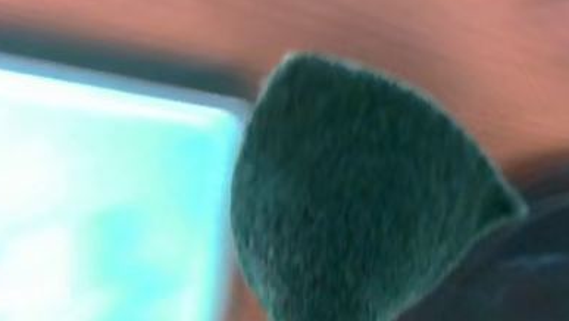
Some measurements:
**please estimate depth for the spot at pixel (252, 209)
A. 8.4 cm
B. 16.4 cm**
A

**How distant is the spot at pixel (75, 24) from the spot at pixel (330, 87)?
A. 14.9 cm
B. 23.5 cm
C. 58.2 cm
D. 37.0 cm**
B

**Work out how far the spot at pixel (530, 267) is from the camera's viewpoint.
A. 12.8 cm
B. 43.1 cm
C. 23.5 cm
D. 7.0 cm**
C

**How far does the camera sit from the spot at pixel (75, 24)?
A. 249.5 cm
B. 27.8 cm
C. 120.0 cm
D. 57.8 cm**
B

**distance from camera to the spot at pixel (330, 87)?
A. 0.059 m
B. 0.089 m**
B

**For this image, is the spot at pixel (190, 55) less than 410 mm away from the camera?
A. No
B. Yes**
B

